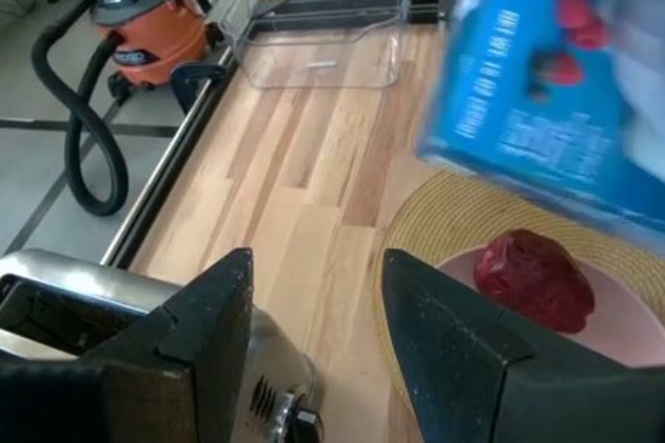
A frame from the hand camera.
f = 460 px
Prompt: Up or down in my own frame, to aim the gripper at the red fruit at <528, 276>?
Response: down

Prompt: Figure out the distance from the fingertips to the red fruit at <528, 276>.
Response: 30.4 cm

